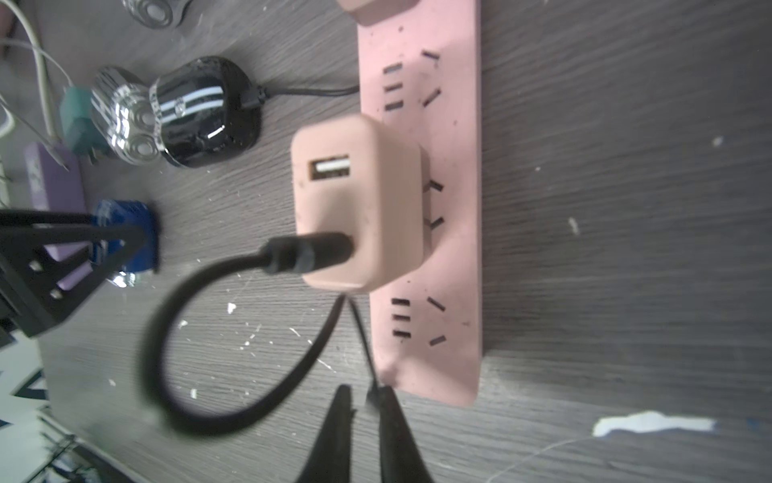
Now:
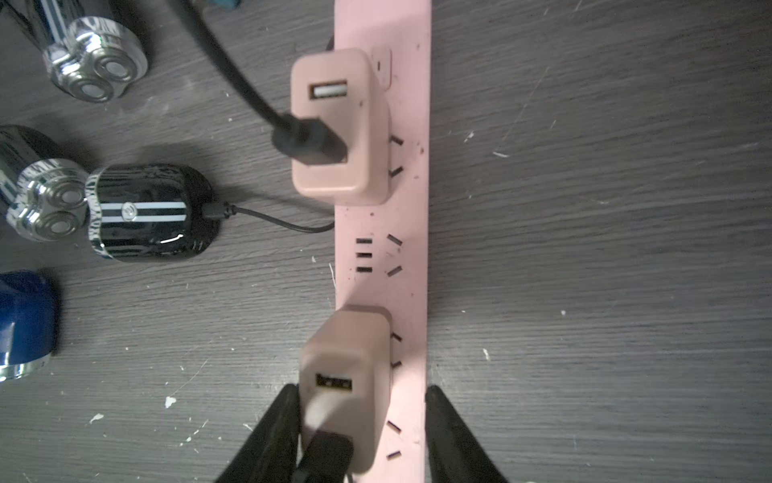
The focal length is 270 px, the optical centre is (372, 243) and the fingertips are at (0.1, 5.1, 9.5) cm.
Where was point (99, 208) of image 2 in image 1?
[159, 111]
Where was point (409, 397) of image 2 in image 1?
[453, 265]
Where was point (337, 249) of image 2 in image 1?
[363, 88]
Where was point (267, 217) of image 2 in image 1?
[298, 91]
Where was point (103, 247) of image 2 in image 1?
[168, 153]
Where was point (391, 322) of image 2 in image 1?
[428, 166]
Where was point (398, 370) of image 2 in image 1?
[438, 231]
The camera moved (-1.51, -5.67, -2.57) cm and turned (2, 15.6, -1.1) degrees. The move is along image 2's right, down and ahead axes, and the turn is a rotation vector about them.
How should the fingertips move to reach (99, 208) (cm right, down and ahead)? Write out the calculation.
In image 1: (159, 111)
Lens distortion: small
Without the rotation = (159, 111) rotated by (-2, -15.6, 1.1) degrees = (13, 76)
Parallax in y = 76 - 208 = -132 px
Pixels from centre = 76 - 243 = -167 px
Depth = (focal length * move down - pixels from centre * move ahead) / parallax = (270 * (-5.67) - (-167) * (-2.57)) / (-132) = (-1530.9 - 429.19) / (-132) = -1960.09 / (-132) = 14.8 cm
Right of the camera = (x - centre x) * depth / focal length = (99 - 372) * 14.8 / 270 = -15.0 cm
Down from the camera = (y - centre y) * depth / focal length = (208 - 243) * 14.8 / 270 = -1.9 cm
From the fingertips = (right, down, depth) - fingertips = (-15.0, -1.9, 14.8) - (0.1, 5.1, 9.5) = (-15.1, -7.0, 5.3) cm
Between the fingers? no
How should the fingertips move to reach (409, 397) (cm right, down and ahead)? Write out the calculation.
In image 1: (453, 265)
Lens distortion: small
Without the rotation = (453, 265) rotated by (-2, -15.6, 1.1) degrees = (377, 274)
Parallax in y = 274 - 397 = -123 px
Pixels from centre = 274 - 243 = 31 px
Depth = (focal length * move down - pixels from centre * move ahead) / parallax = (270 * (-5.67) - 31 * (-2.57)) / (-123) = (-1530.9 - (-79.67)) / (-123) = -1451.23 / (-123) = 11.8 cm
Right of the camera: about 1.6 cm
Down from the camera: about 6.3 cm
From the fingertips = (right, down, depth) - fingertips = (1.6, 6.3, 11.8) - (0.1, 5.1, 9.5) = (1.5, 1.2, 2.3) cm
Between the fingers? no
